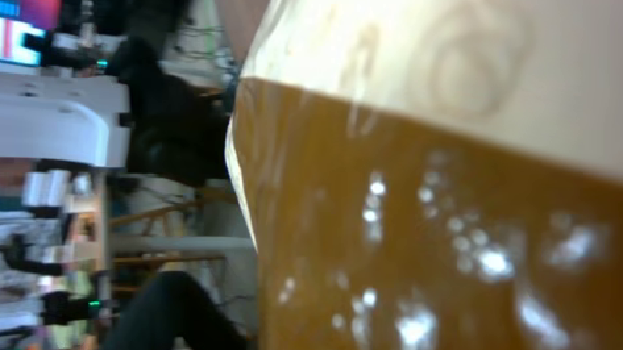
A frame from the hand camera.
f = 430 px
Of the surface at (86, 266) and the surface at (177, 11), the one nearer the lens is the surface at (86, 266).
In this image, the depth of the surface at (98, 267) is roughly 1.4 metres.
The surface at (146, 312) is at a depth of 1.1 metres.
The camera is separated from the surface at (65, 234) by 1.6 metres.
